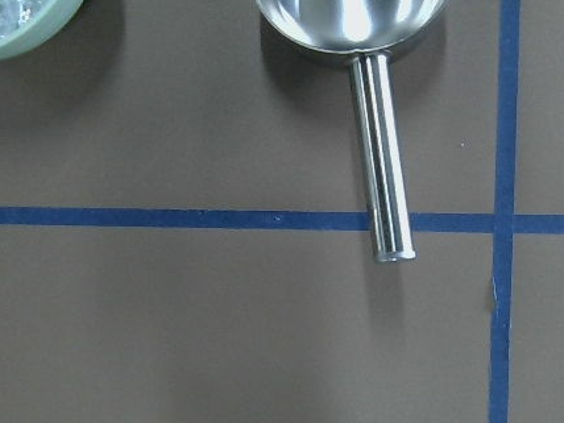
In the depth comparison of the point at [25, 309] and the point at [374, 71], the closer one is the point at [374, 71].
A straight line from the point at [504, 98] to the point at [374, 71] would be 81 millimetres long.
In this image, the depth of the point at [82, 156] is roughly 342 millimetres.
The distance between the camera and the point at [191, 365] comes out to 332 millimetres.
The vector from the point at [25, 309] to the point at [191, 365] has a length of 99 millimetres.
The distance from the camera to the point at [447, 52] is 318 millimetres.
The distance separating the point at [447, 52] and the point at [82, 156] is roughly 204 millimetres.
